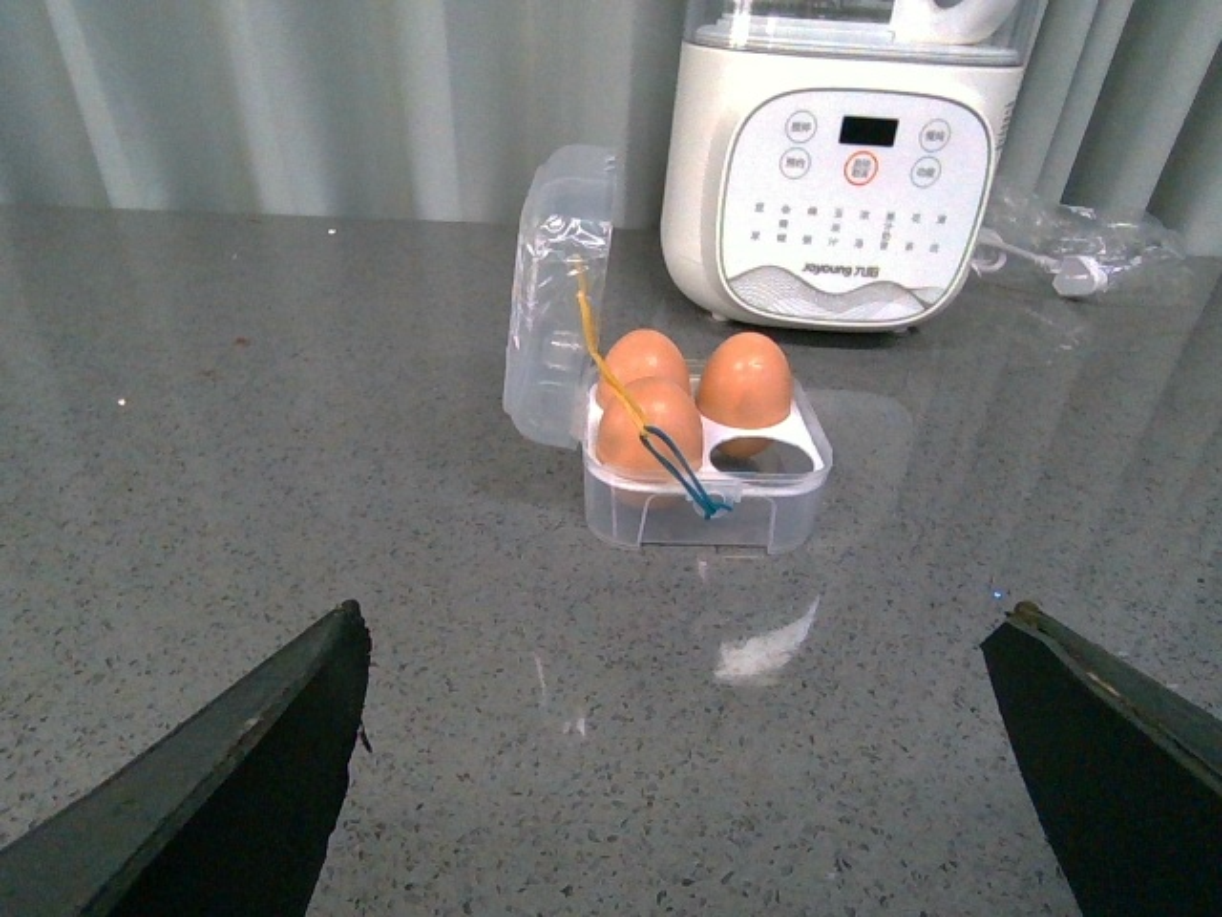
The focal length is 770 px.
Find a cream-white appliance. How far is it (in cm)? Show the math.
Location: (837, 134)
Edges: (670, 147), (994, 168)
Apparent span = √((994 - 670)² + (168 - 147)²) = 325 px
Actual span ≈ 19.0 cm
Depth = focal length · actual span / apparent span = 770 · 19.0 / 325 = 45.0 cm
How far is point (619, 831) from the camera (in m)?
0.207
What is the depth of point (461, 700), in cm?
24.1
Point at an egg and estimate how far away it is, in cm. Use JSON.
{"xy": [642, 354], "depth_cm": 32.6}
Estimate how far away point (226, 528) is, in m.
0.309
